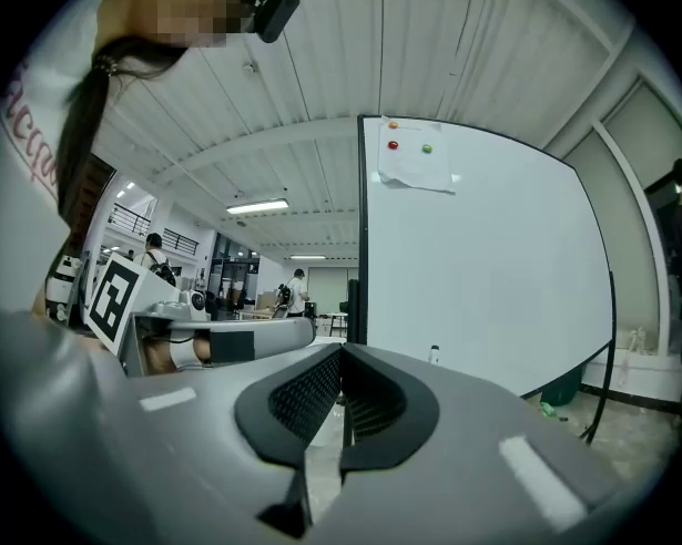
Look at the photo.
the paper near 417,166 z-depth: 15 in.
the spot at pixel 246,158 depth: 71 in.
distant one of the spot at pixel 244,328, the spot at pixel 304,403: The spot at pixel 244,328.
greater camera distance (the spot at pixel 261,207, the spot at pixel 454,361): The spot at pixel 261,207.
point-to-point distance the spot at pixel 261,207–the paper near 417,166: 105 in.
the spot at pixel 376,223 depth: 14 in.
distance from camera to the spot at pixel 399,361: 3 in.
